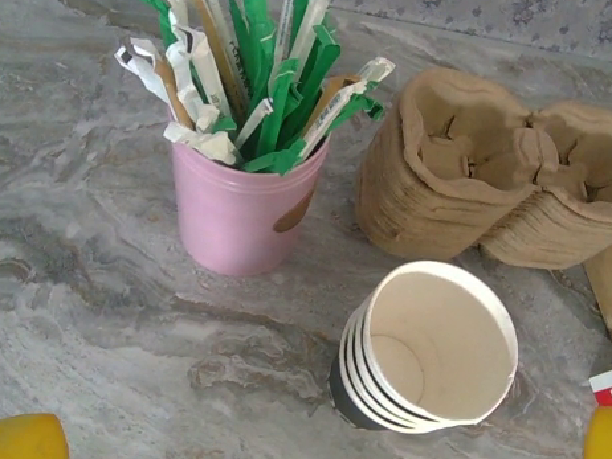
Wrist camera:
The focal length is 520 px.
Which should a helper touch first if told to work through the objects from left to right in this photo, the brown cup carrier at (x=549, y=185) or the pink cup at (x=239, y=217)?
a) the pink cup b) the brown cup carrier

a

A pointer held at the pink cup at (x=239, y=217) should indicate the brown cup carrier at (x=549, y=185). Which way in the image does it aim horizontally, right or left?
a) right b) left

a

